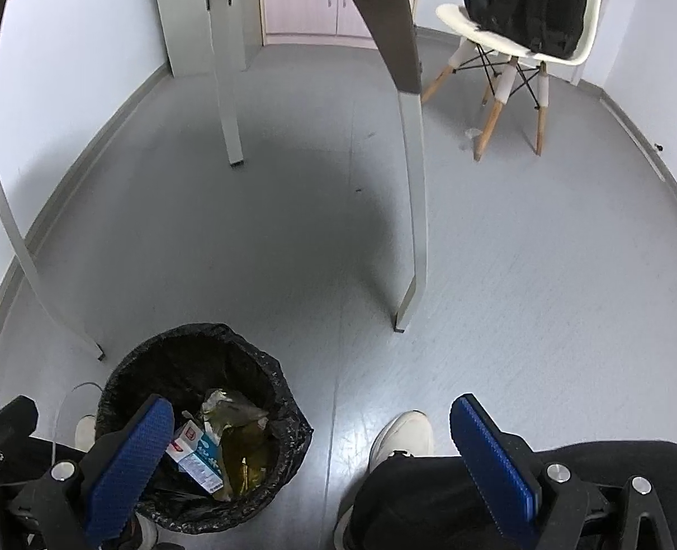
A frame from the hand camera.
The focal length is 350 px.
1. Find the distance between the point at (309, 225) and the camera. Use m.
About 0.831m.
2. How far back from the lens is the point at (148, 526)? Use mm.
About 409mm.
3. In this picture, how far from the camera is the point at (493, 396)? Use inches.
About 24.6in.
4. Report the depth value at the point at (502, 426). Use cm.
About 59.1cm.
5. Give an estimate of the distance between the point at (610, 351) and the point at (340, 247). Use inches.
About 30.7in.
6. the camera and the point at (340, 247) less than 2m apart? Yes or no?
Yes.
